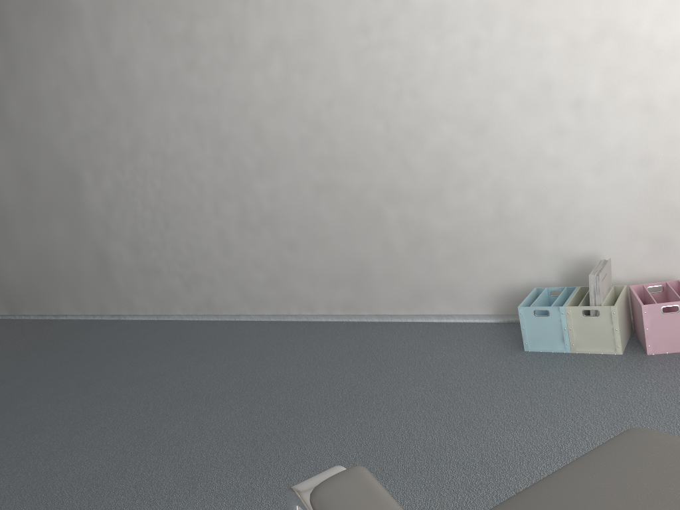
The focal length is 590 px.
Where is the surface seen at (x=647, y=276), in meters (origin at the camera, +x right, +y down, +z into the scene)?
(1.26, 0.09, 2.40)

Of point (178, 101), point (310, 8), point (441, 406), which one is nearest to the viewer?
point (441, 406)

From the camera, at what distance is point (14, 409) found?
3072mm

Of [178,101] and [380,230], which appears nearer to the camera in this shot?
[380,230]

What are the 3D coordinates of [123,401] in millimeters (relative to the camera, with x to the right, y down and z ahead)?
(-1044, 707, 2844)

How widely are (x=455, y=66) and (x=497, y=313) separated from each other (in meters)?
1.16

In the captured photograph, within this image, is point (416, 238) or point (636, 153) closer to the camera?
point (636, 153)

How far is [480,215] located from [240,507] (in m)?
1.65

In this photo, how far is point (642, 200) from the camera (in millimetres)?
2338

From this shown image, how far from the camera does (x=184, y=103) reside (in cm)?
359

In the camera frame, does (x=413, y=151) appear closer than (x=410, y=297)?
Yes

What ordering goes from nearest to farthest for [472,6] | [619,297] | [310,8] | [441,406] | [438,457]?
[438,457] < [441,406] < [619,297] < [472,6] < [310,8]

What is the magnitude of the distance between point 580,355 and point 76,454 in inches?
80.3

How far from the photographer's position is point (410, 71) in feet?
8.94

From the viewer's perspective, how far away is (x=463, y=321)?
2905 mm

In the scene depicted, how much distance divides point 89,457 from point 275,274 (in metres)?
1.54

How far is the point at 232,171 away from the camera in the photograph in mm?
3524

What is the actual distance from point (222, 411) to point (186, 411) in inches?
7.4

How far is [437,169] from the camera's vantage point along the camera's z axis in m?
2.79

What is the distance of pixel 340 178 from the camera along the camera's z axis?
3109mm

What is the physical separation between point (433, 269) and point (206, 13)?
1907 mm

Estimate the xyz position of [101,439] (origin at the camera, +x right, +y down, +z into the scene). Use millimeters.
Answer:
(-997, 772, 2467)

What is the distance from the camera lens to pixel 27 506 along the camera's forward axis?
2052mm
